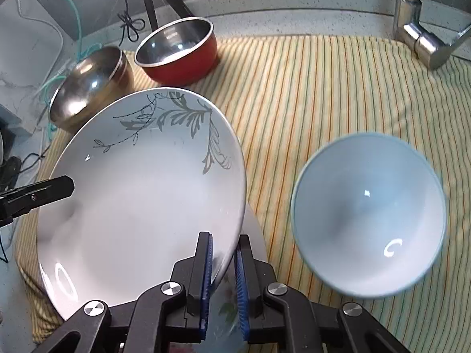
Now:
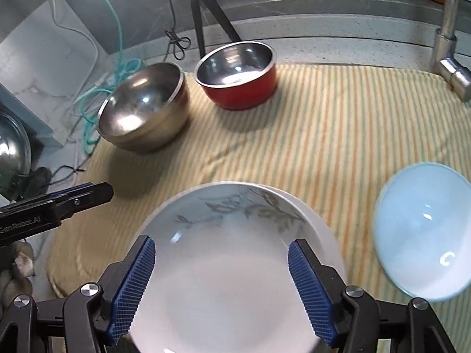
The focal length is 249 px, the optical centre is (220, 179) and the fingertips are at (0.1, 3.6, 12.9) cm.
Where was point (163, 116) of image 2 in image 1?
[101, 99]
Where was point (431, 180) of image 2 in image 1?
[373, 152]
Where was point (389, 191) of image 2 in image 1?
[314, 163]
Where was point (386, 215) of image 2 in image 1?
[310, 190]
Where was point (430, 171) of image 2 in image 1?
[372, 142]
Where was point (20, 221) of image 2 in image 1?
out of view
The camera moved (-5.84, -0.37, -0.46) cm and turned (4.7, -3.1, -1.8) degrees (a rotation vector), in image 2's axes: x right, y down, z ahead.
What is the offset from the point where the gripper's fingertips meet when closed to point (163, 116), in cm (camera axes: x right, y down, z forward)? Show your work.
Same point in image 1: (101, 99)
Lens distortion: too large to triangulate
Depth by eye ≈ 28.0 cm
Right of the camera ≈ -6.7 cm
Down from the camera ≈ -7.4 cm
Offset = (right, down, depth) − fingertips = (-6.7, -7.4, 28.0) − (0.1, 3.6, 12.9) = (-6.8, -11.0, 15.1) cm
Would the fingertips close on that exact spot? no
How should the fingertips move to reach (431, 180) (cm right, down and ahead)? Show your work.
Same point in image 1: (373, 152)
Lens distortion: too large to triangulate
Depth by eye ≈ 15.1 cm
Right of the camera ≈ 17.6 cm
Down from the camera ≈ 0.0 cm
Offset = (right, down, depth) − fingertips = (17.6, 0.0, 15.1) − (0.1, 3.6, 12.9) = (17.5, -3.6, 2.2) cm
Would the fingertips close on that exact spot? no
